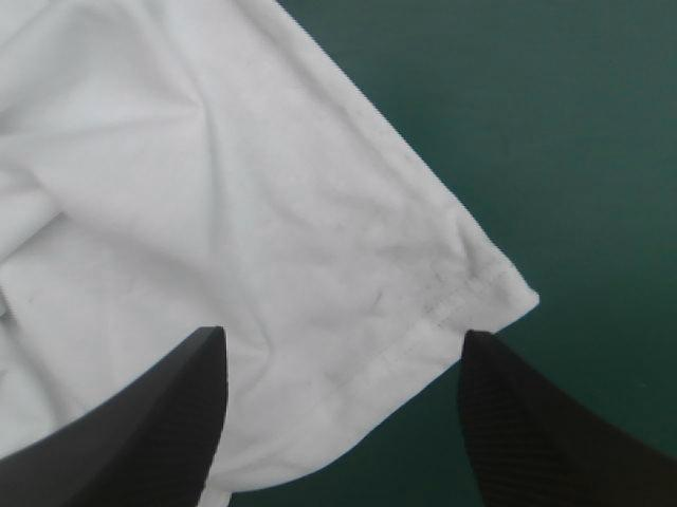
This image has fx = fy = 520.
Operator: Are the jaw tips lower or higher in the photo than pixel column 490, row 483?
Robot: The jaw tips are higher in the photo.
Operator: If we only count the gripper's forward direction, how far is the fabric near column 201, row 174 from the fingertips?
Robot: Roughly 0.090 m.
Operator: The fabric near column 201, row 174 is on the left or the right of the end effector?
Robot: It's left for the fabric near column 201, row 174.
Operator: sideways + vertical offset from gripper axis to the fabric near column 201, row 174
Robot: Move the gripper 0.053 m to the left and 0.022 m up.
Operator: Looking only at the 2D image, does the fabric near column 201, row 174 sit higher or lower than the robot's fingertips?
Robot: In the 2D image, the fabric near column 201, row 174 appears higher than the robot's fingertips.
